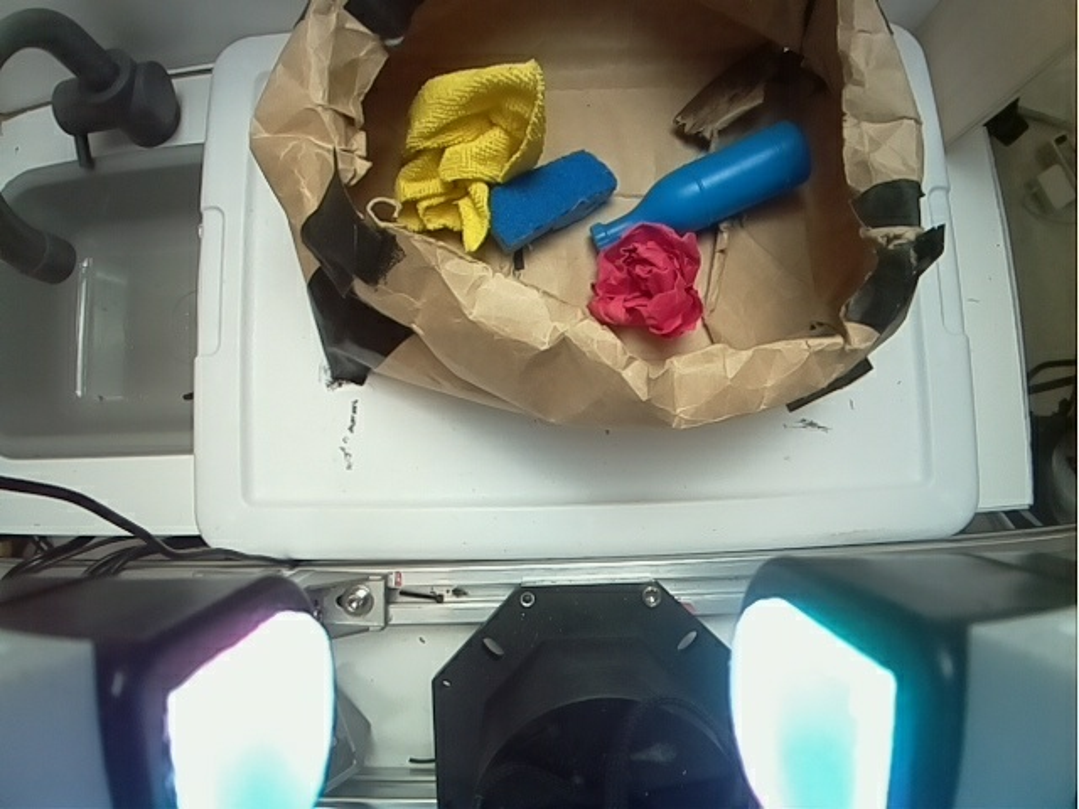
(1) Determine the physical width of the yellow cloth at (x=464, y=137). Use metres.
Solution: 0.062 metres
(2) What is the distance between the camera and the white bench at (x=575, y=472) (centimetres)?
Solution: 27.5 centimetres
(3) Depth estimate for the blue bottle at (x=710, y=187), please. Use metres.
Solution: 0.263 metres
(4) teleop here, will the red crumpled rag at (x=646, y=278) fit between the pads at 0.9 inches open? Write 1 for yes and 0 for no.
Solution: 0
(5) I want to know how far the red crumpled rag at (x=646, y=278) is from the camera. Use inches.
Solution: 10.0 inches
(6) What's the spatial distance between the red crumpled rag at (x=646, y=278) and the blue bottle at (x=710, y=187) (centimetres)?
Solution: 5.9 centimetres
